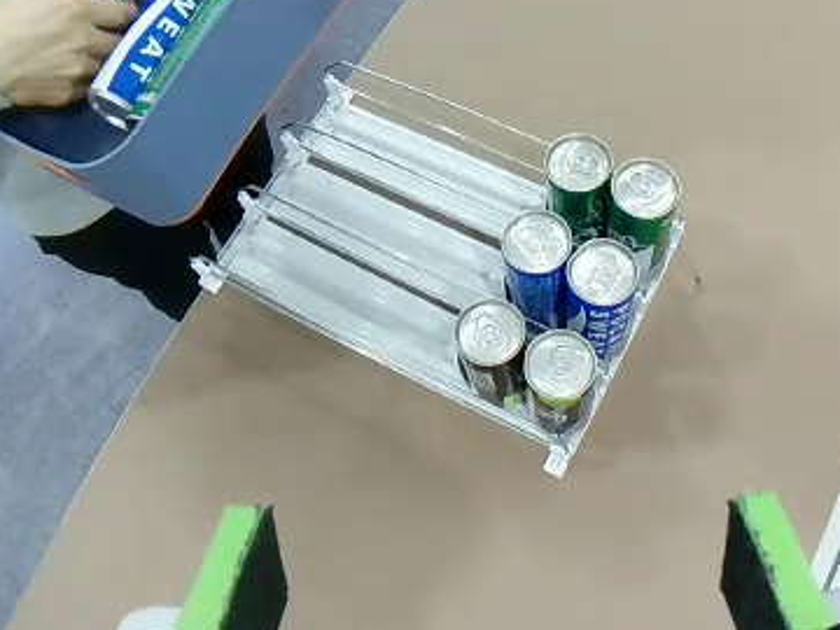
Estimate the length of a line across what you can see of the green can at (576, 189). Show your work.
Real size ≈ 4.4 cm
Opposite edges: (549, 189), (607, 189)
Size in pixels = 607 - 549 = 58 px
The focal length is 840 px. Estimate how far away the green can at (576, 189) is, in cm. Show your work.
Depth = focal length × real size / size in pixels = 840 × 4.4 / 58 = 63.7 cm
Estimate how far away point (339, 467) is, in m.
0.685
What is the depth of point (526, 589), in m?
0.636
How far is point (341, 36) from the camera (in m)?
2.043
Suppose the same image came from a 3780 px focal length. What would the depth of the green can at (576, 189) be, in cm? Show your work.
Depth = focal length × real size / size in pixels = 3780 × 4.4 / 58 = 286.8 cm
